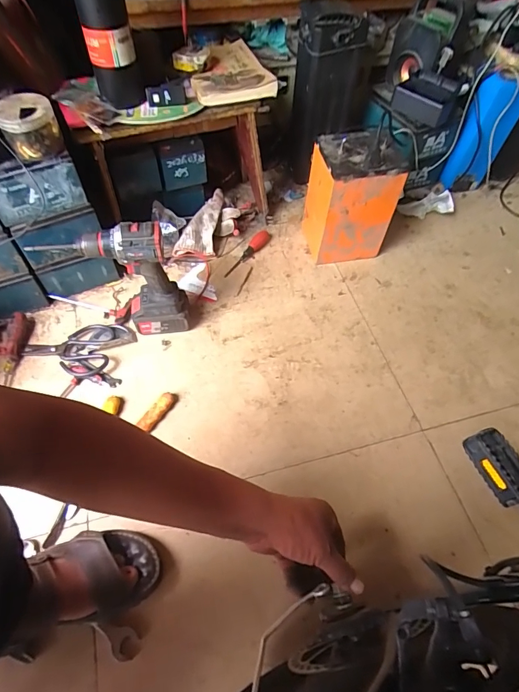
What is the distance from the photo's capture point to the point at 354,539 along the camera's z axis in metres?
0.64

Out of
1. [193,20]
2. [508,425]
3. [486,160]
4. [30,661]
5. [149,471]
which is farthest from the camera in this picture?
[486,160]

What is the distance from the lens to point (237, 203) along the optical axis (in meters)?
1.09

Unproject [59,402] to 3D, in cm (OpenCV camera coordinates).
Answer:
(-19.0, 5.4, 37.2)

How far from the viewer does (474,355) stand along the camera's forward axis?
83.1 cm

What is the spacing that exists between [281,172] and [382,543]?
3.231 feet

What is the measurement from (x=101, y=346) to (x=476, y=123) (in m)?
1.02

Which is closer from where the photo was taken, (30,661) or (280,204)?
(30,661)

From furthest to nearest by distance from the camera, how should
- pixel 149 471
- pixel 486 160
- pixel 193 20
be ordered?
pixel 486 160 → pixel 193 20 → pixel 149 471

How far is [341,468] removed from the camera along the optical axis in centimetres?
70.0

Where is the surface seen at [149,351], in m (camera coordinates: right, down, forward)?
(-0.225, 0.012, 0.807)

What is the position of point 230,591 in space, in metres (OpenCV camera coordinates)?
(-0.044, 0.366, 0.583)

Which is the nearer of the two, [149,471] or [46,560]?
[149,471]

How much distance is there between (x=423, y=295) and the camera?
3.043 ft

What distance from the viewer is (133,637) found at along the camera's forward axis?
544 millimetres

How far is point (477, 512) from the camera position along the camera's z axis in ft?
2.20

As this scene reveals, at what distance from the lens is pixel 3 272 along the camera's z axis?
0.76 metres

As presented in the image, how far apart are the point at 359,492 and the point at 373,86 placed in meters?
1.04

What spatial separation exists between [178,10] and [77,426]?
0.91 metres

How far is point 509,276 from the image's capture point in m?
0.96

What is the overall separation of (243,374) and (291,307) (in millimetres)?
198

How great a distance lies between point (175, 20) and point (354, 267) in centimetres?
65.6

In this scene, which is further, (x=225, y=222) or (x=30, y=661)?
(x=225, y=222)
